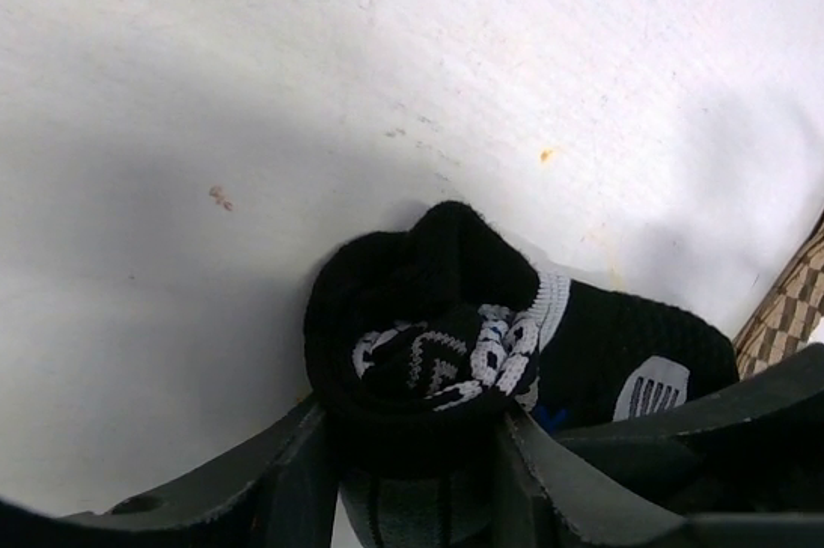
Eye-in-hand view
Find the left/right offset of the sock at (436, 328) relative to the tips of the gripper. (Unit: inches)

right: 0.2 inches

